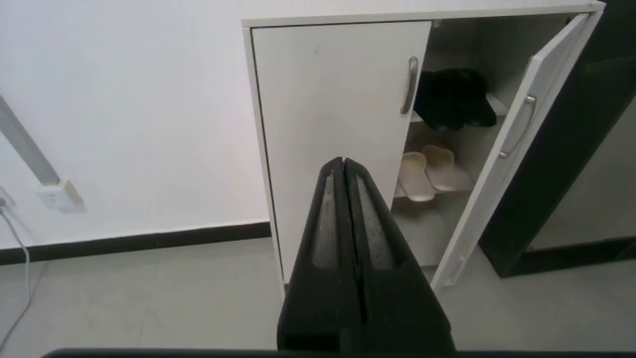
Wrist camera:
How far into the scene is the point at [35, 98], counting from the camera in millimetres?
790

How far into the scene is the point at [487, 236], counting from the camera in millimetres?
1137

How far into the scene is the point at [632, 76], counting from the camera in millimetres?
638

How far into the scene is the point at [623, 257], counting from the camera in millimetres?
1159

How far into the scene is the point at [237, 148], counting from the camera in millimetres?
959

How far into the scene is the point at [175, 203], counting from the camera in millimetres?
1070

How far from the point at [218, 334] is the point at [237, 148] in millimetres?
569

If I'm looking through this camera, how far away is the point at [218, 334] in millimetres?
988

